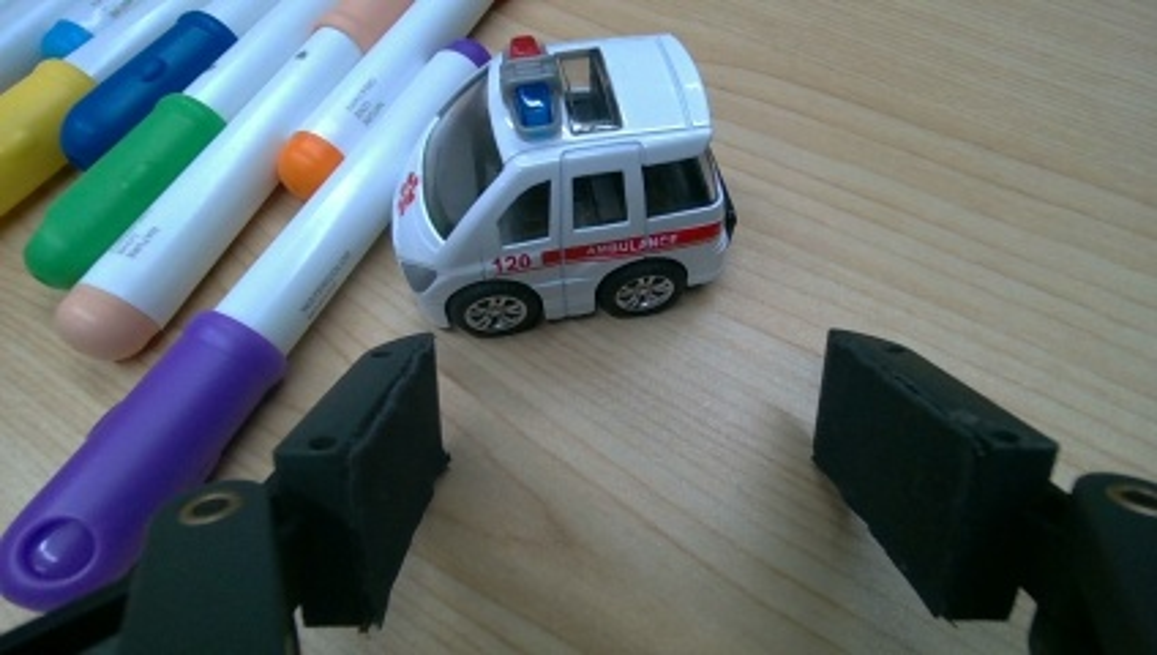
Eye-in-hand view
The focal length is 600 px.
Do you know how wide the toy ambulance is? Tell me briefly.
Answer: About 57 mm.
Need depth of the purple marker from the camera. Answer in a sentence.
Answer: The camera is 96 mm from the purple marker.
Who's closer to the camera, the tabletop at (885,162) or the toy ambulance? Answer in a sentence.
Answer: The toy ambulance is in front.
